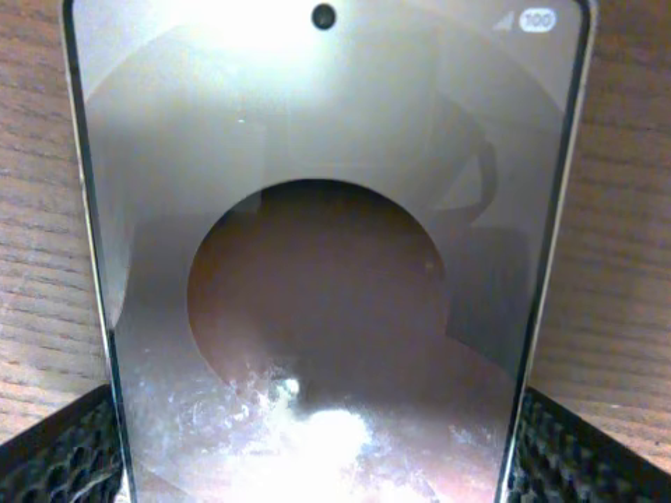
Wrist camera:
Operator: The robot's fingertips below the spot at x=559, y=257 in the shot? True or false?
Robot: true
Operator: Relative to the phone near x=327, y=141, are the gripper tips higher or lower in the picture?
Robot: lower
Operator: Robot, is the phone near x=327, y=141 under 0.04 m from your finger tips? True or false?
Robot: false
